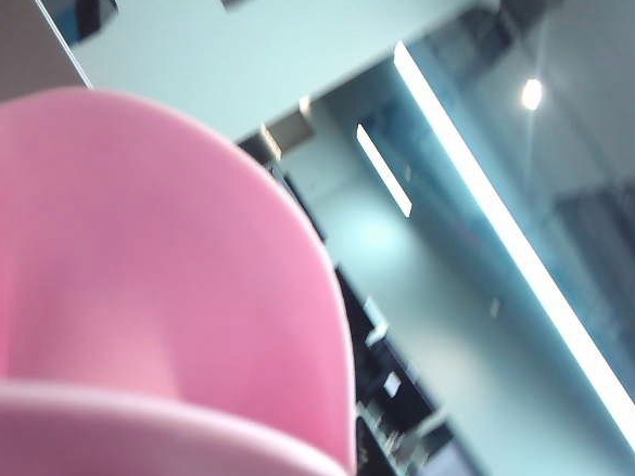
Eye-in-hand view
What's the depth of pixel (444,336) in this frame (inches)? about 156.7 inches
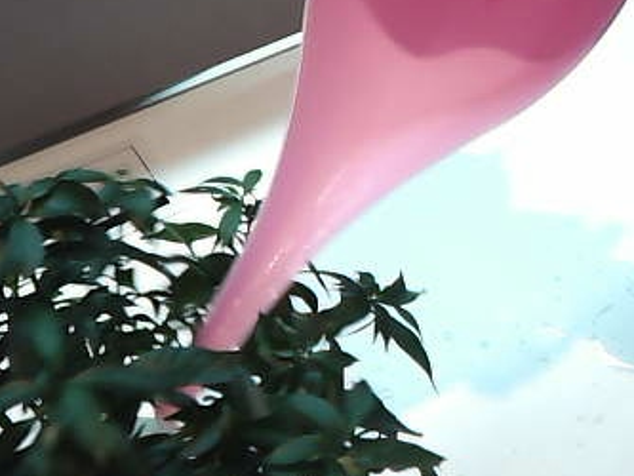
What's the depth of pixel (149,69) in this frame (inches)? about 31.6 inches
